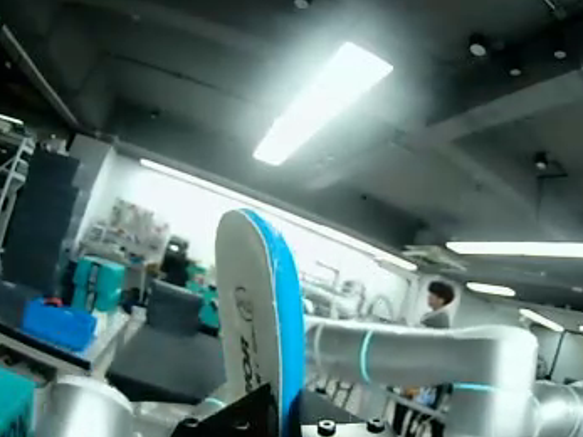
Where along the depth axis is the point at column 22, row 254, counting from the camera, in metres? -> 1.43
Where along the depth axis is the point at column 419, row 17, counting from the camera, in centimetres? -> 187
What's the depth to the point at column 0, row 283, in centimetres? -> 138
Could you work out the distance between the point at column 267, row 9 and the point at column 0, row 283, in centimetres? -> 240
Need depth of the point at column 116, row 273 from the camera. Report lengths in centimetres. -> 182
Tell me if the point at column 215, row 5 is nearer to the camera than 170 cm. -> no
